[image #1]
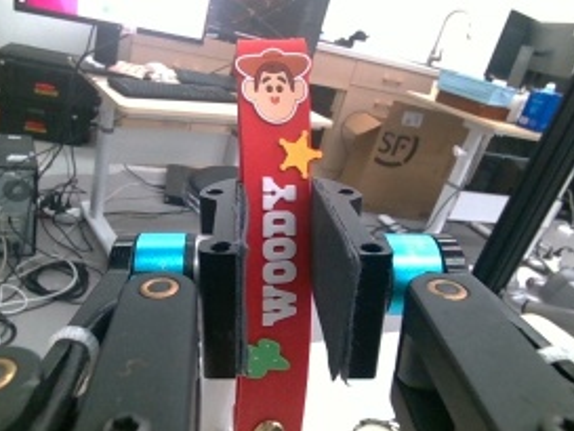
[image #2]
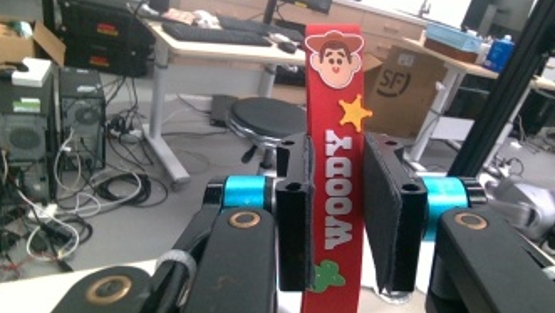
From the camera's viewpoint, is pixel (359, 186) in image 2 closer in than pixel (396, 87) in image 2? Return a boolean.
true
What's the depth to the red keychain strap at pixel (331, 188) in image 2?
10.7 centimeters
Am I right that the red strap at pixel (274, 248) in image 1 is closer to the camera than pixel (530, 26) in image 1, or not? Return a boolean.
true
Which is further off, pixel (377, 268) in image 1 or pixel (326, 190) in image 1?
pixel (326, 190) in image 1
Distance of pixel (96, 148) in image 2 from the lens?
156.4 centimeters
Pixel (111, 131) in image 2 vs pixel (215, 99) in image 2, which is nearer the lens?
pixel (111, 131) in image 2
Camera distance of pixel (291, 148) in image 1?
11.3 centimeters
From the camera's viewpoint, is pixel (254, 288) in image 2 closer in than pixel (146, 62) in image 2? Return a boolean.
true
